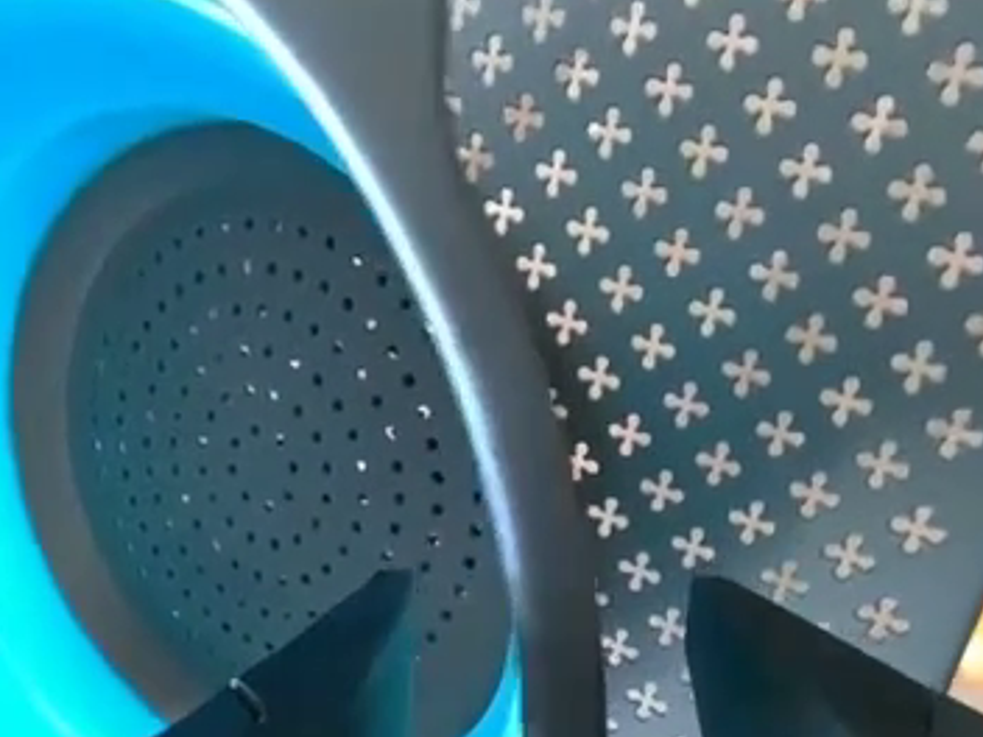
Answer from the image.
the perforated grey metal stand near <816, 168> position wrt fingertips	right 43mm, up 52mm, forward 47mm
